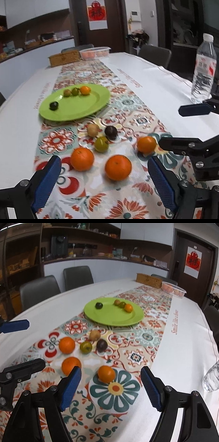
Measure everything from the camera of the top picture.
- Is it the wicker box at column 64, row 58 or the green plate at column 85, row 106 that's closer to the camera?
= green plate
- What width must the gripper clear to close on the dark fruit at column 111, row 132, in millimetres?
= 26
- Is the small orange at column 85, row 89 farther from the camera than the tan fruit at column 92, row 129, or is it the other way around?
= small orange
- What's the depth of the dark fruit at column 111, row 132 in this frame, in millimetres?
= 249
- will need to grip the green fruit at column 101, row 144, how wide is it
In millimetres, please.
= 27
